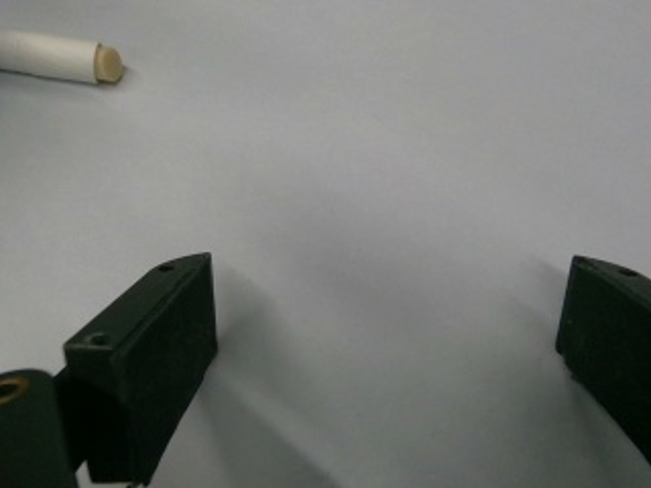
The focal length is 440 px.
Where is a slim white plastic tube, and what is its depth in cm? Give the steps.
Pixel: (47, 55)
Endpoints: (14, 70), (19, 34)
Size in the image = √((19 − 14)² + (70 − 34)²) = 36 px
Actual size ≈ 1.1 cm
Distance from the camera = focal length × actual size / size in the image = 440 × 1.1 / 36 = 13.4 cm
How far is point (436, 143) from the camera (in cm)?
13.0
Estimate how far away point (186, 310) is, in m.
0.073
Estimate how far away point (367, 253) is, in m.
0.112
